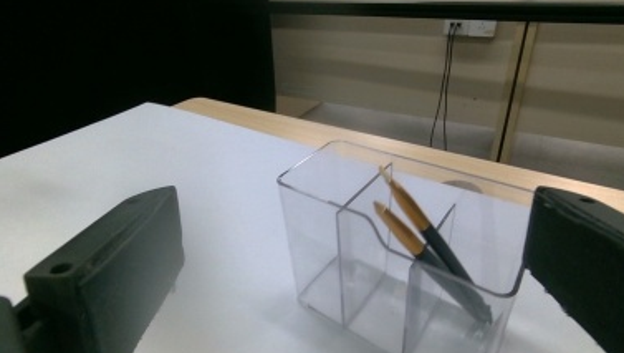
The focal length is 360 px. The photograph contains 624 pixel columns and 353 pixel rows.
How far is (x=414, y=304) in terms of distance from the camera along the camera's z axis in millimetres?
177

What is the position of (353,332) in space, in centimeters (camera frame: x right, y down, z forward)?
(2.6, 9.9, 22.8)

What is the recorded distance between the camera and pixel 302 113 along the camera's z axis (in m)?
2.205

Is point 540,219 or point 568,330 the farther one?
point 568,330

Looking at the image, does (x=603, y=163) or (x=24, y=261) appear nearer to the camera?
(x=24, y=261)

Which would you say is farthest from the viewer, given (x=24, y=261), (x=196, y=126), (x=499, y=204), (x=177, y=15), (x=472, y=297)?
(x=177, y=15)

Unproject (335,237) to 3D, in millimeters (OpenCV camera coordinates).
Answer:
(13, 33, 193)

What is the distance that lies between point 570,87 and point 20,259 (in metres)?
1.483

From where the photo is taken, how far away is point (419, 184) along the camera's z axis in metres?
0.212

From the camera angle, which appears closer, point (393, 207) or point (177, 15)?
point (393, 207)

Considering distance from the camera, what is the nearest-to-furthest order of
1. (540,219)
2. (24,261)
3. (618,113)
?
(540,219) → (24,261) → (618,113)

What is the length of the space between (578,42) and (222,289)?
1358 mm

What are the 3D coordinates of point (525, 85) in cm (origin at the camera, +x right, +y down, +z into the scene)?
(77.1, -32.9, 127.0)

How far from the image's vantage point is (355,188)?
0.236 meters

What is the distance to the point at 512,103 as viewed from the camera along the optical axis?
1321 millimetres

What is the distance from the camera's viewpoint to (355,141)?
0.503 metres

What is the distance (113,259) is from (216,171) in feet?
1.220

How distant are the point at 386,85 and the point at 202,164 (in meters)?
1.300

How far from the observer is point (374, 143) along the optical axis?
1.617 feet

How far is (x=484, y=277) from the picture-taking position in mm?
212

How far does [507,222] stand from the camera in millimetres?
184

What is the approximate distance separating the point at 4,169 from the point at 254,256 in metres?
0.400

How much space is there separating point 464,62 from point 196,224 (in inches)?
51.65
